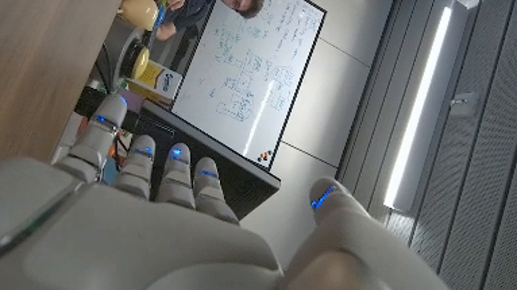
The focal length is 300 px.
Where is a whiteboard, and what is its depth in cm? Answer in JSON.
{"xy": [253, 51], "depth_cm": 202.5}
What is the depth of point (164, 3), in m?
0.791
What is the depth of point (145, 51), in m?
0.643
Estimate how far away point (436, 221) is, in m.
1.544
